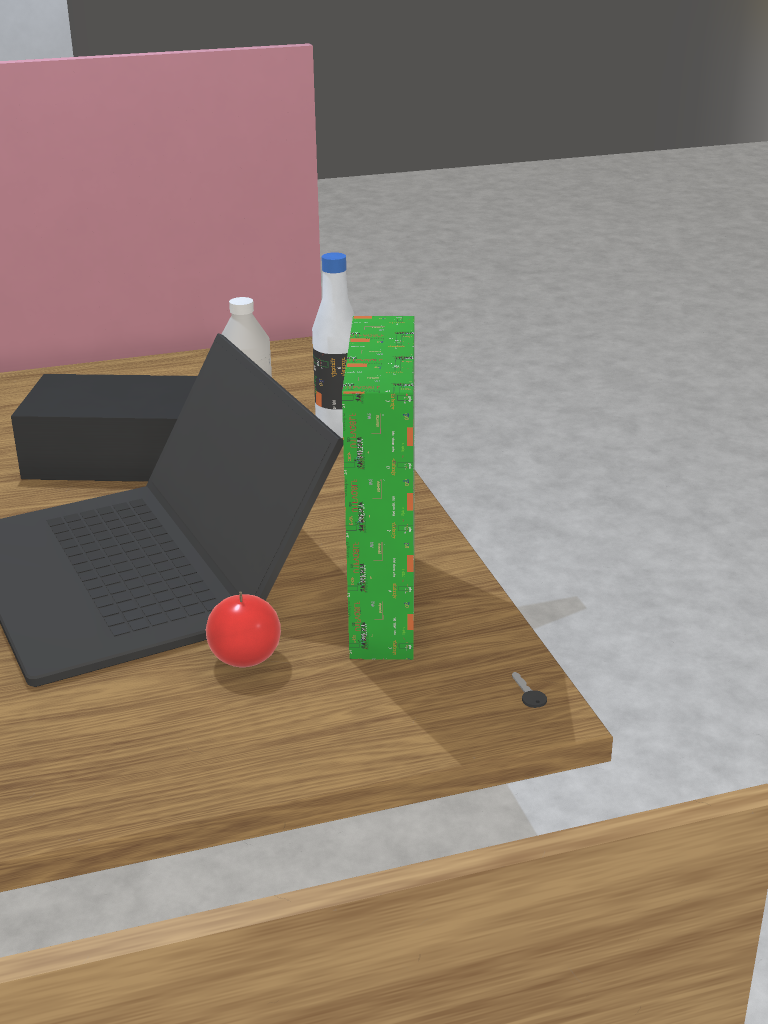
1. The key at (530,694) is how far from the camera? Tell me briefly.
About 1.17 m from the camera.
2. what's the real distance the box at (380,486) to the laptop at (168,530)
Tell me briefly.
0.38 m or so.
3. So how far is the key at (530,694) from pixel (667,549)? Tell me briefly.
Estimated: 1.72 m.
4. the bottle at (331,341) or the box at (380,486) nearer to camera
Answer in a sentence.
It's the box.
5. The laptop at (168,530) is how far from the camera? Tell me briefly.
Maybe 1.43 m.
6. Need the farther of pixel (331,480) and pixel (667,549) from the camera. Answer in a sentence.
Pixel (667,549) is deeper.
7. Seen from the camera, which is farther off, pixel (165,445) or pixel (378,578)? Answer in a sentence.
The farther one is pixel (165,445).
